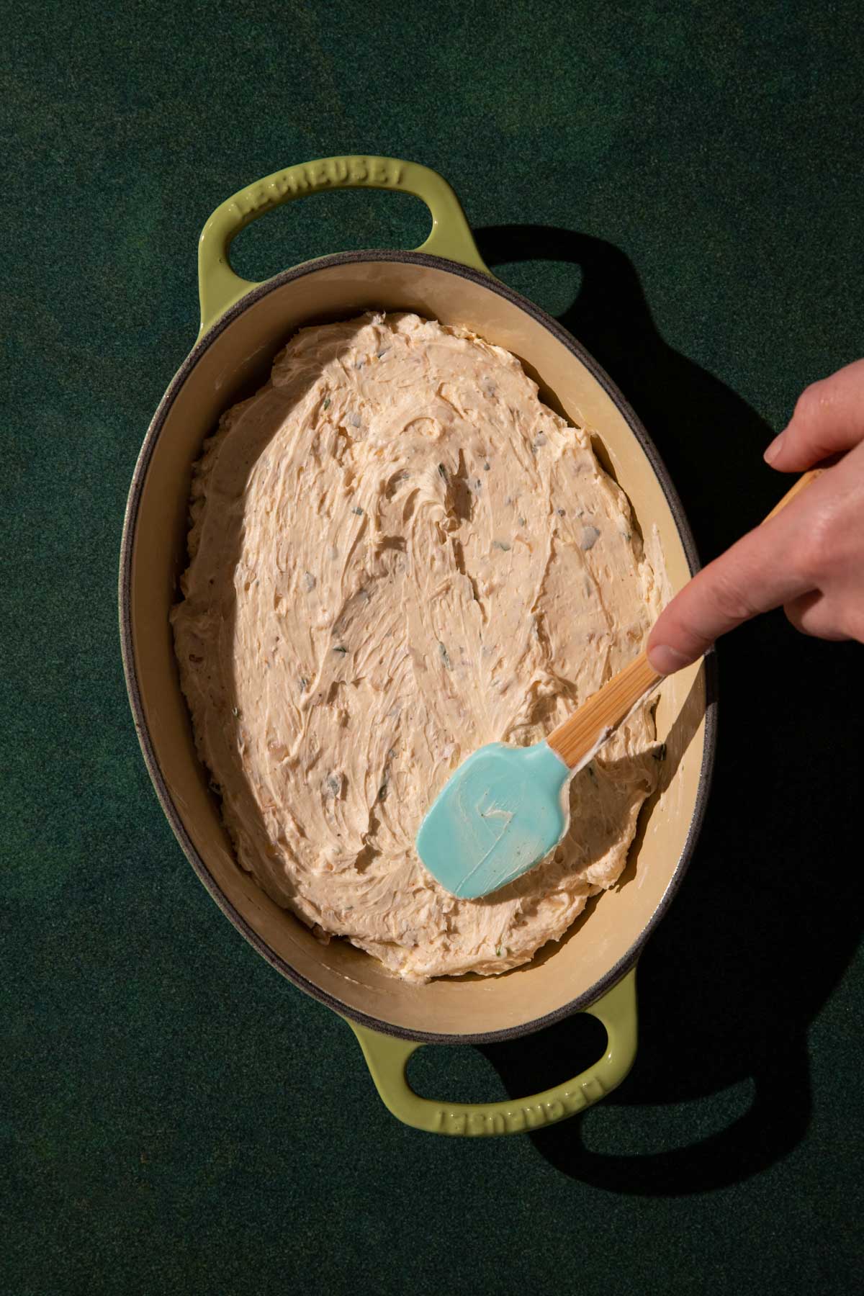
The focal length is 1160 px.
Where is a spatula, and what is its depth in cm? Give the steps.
Pixel: (526, 787)
Edge pixels: (437, 876), (818, 472)
Size in pixels = √((818 − 437)² + (876 − 472)²) = 555 px
Actual size ≈ 16.1 cm
Depth = focal length × actual size ÷ size in pixels = 1160 × 16.1 ÷ 555 = 33.7 cm
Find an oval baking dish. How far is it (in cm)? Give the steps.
Pixel: (166, 717)
Edge pixels: (298, 173), (515, 1129)
Size in pixels = √((515 − 298)² + (1129 − 173)²) = 980 px
Actual size ≈ 28.4 cm
Depth = focal length × actual size ÷ size in pixels = 1160 × 28.4 ÷ 980 = 33.6 cm
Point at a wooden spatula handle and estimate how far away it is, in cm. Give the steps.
Pixel: (625, 686)
Edge pixels: (562, 758), (819, 468)
Size in pixels = √((819 − 562)² + (758 − 468)²) = 387 px
Actual size ≈ 11.1 cm
Depth = focal length × actual size ÷ size in pixels = 1160 × 11.1 ÷ 387 = 33.3 cm
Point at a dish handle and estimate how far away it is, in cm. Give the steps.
Pixel: (515, 1108)
Edge pixels: (382, 1101), (633, 1054)
Size in pixels = √((633 − 382)² + (1101 − 1054)²) = 255 px
Actual size ≈ 7.4 cm
Depth = focal length × actual size ÷ size in pixels = 1160 × 7.4 ÷ 255 = 33.7 cm
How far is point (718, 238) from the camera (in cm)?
38.5
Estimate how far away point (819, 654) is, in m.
0.385
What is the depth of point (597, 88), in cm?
38.4
